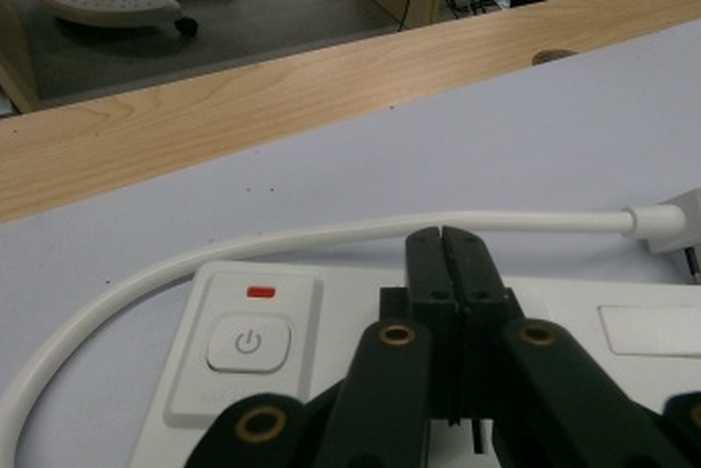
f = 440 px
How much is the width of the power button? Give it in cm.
Close to 1.8 cm.
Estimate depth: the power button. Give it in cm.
Roughly 9.9 cm.
